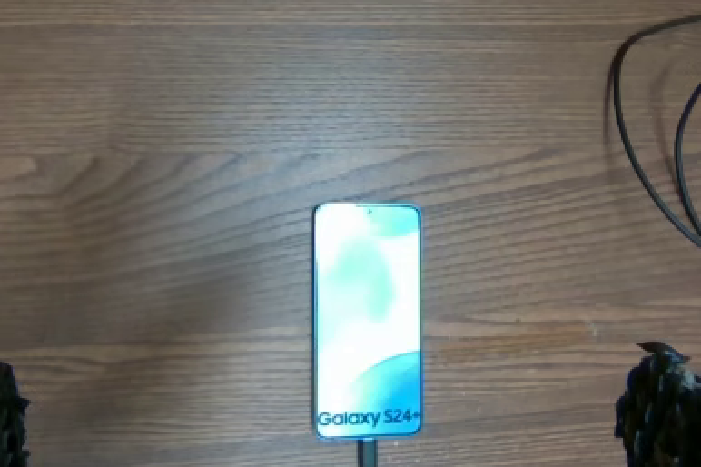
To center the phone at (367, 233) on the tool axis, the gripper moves 4 centimetres to the right and 14 centimetres down.
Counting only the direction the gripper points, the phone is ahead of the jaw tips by 28 centimetres.
